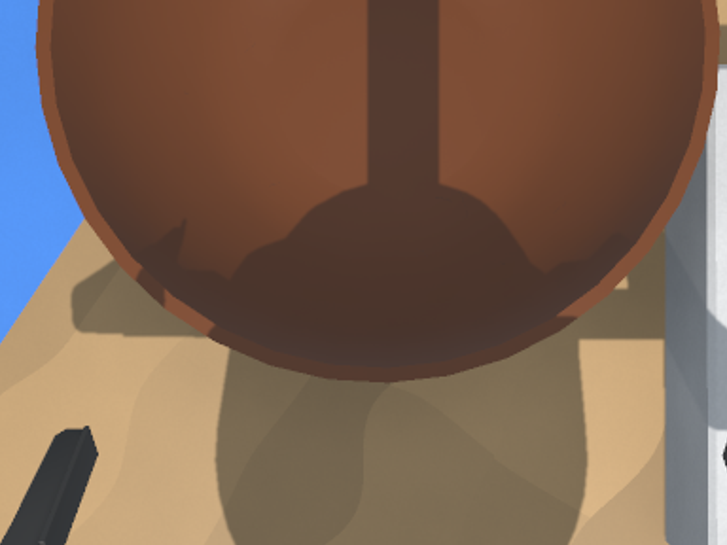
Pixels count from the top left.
Q1. the camera and the bowl at (377,127) less than 47 cm apart? Format: JSON
A1. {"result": true}

Q2. Of the two, the surface at (70,218) and the surface at (93,55), which one is farther back? Format: JSON
A2. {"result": "surface at (70,218)"}

Q3. Give an estimate of the distance between the surface at (671,383) and the bowl at (377,127). I need it in centimetres. Format: JSON
A3. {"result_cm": 9.5}

Q4. Does the gap between the lens and the surface at (375,21) exceed 38 cm? Format: JSON
A4. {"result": false}

Q5. Between the surface at (303,106) and the surface at (93,55), how far is it? I need it in centimetres. Format: JSON
A5. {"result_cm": 5.0}

Q6. Work out how far the surface at (671,383) is from the camera's viewpoint. I need it in centimetres. Format: JSON
A6. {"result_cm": 20.9}

Q7. Is the surface at (220,105) in excess of 40 cm from the lens? Format: JSON
A7. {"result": false}

